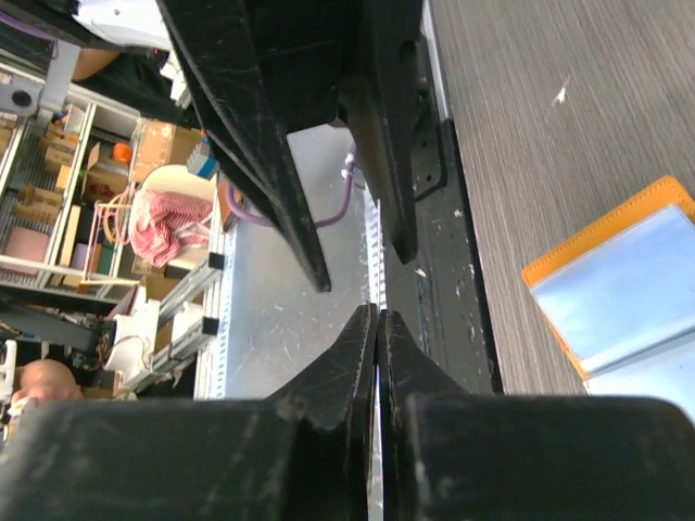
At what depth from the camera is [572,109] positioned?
0.331 metres

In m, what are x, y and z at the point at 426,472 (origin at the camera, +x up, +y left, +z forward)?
(-0.014, -0.005, 0.031)

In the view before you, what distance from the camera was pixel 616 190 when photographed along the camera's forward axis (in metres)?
0.289

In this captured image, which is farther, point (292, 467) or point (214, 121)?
point (214, 121)

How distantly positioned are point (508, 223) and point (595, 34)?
0.497 feet

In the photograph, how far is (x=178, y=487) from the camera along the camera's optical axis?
0.101ft

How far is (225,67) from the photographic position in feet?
0.472

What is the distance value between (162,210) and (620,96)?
5.200ft

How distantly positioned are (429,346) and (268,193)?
255 millimetres

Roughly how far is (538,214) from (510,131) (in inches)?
3.23

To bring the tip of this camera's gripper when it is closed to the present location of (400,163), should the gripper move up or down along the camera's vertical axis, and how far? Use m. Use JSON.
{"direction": "up", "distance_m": 0.054}

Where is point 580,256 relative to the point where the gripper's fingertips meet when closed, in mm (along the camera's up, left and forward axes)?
(20, -125, 110)

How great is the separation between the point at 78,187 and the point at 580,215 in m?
4.181

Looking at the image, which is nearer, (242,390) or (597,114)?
(597,114)

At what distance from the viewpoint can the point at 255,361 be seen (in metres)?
0.642

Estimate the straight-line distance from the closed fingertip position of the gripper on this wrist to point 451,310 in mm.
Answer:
244

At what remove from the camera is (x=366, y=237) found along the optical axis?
497mm

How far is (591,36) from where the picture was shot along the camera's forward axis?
33.1cm

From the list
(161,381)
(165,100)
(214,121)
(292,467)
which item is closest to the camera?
(292,467)

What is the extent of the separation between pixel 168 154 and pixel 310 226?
10.593 ft

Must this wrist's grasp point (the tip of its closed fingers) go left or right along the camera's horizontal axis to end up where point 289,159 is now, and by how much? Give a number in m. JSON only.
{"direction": "left", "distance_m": 0.029}

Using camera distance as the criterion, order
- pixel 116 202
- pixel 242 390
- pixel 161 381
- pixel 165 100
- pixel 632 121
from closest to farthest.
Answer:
pixel 632 121 → pixel 242 390 → pixel 161 381 → pixel 165 100 → pixel 116 202

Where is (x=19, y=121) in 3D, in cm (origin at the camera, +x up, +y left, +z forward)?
(104.3, 244.3, 369.4)

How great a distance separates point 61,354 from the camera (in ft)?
3.225

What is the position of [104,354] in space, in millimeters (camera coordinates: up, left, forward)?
(-189, 485, 980)

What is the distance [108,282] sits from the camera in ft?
11.750
